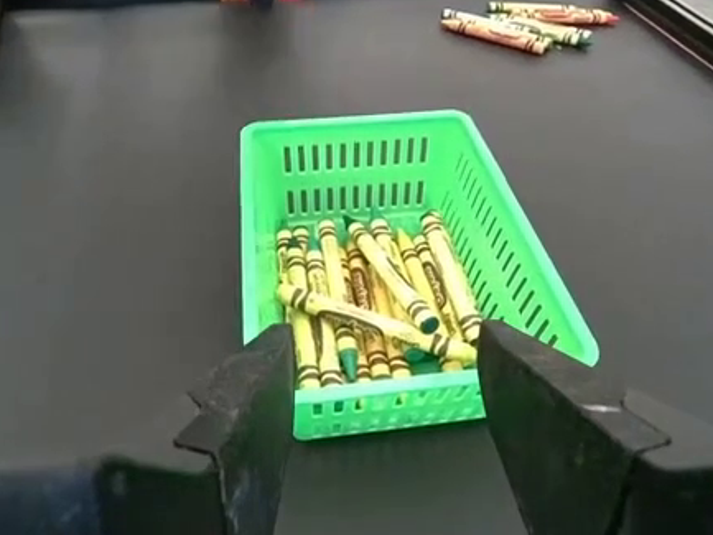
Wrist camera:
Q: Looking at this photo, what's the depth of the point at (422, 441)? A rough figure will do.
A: 21 cm.
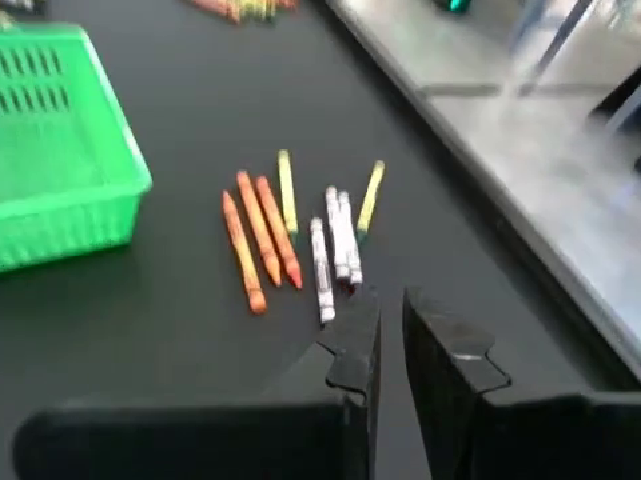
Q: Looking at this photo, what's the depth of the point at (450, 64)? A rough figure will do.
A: 256 cm.
